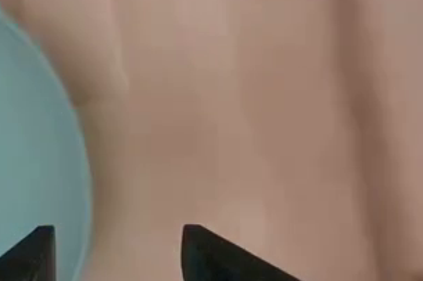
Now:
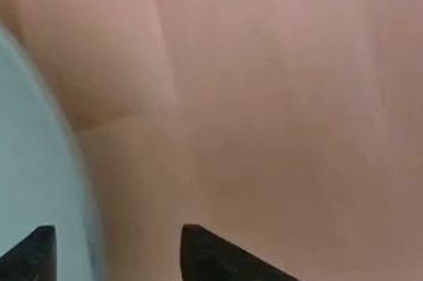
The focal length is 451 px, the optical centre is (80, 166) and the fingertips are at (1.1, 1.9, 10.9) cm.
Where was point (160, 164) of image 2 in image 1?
[119, 137]
